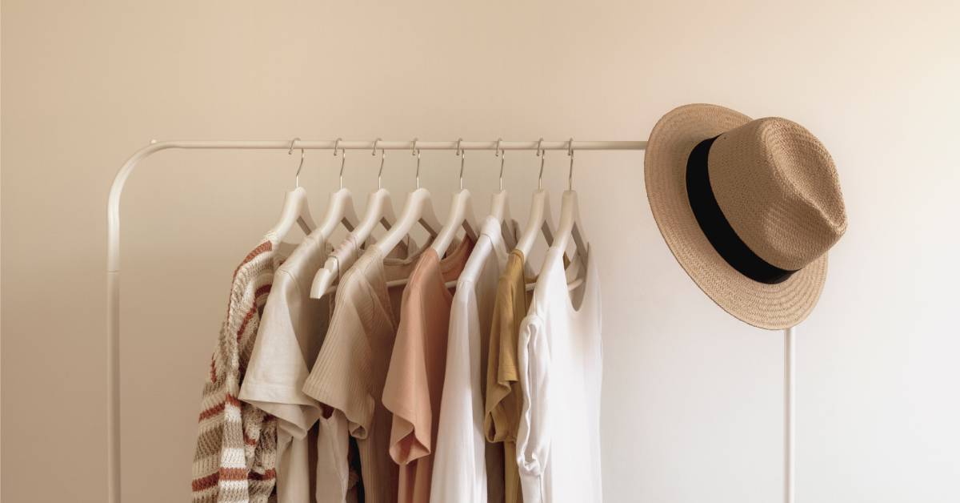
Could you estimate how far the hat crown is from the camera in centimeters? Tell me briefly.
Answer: The hat crown sits about 125 centimeters away.
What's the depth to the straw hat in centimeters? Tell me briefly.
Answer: Around 129 centimeters.
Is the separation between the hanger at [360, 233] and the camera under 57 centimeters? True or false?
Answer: False.
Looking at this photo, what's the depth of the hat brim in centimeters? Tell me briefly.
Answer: It's about 135 centimeters away.
